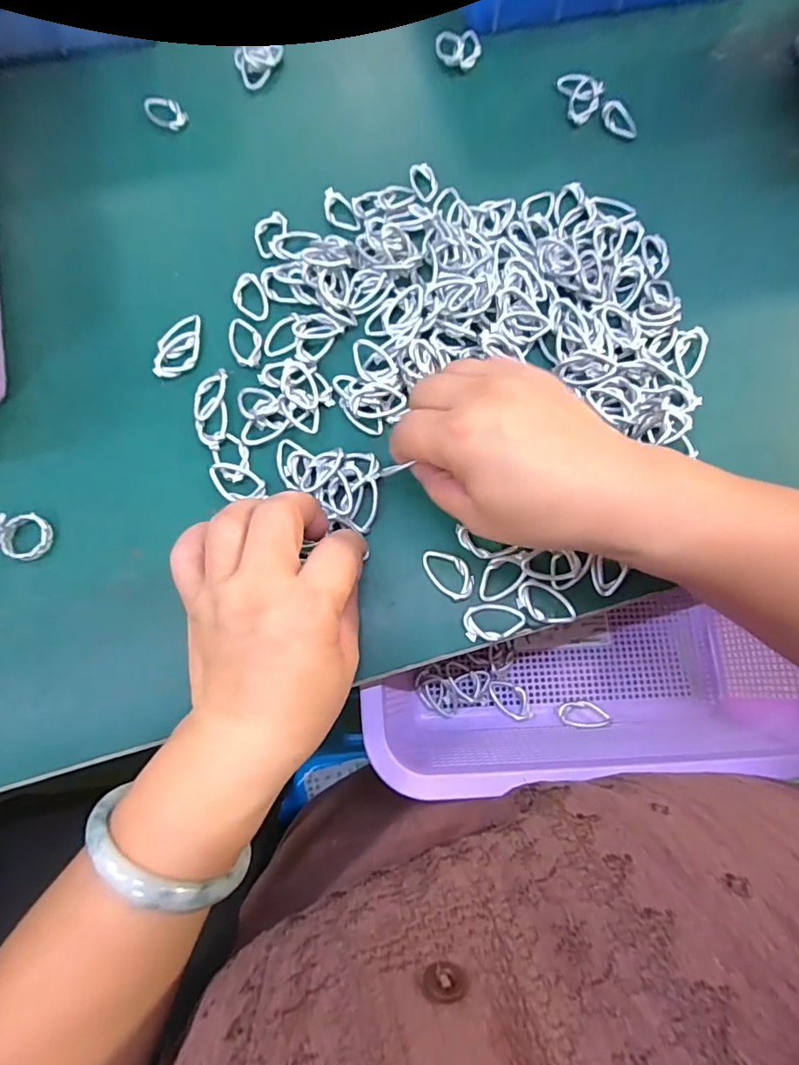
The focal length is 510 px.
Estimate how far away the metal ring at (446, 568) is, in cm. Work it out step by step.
Edges: (430, 550), (464, 600)
True size ≈ 3.2 cm
Size in the image = √((464 - 430)² + (600 - 550)²) = 60 px
Depth = focal length · true size / size in the image = 510 · 3.2 / 60 = 27.2 cm
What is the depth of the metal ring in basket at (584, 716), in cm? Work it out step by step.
Edges: (558, 718), (610, 716)
True size ≈ 3.4 cm
Size in the image = √((610 - 558)² + (718 - 716)²) = 52 px
Depth = focal length · true size / size in the image = 510 · 3.4 / 52 = 33.3 cm
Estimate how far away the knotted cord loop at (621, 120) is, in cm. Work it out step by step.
Edges: (606, 100), (628, 141)
True size ≈ 3.2 cm
Size in the image = √((628 - 606)² + (141 - 100)²) = 47 px
Depth = focal length · true size / size in the image = 510 · 3.2 / 47 = 34.7 cm
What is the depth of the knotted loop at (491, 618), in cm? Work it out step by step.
Edges: (462, 622), (526, 622)
True size ≈ 3.3 cm
Size in the image = 526 - 462 = 64 px
Depth = focal length · true size / size in the image = 510 · 3.3 / 64 = 26.3 cm
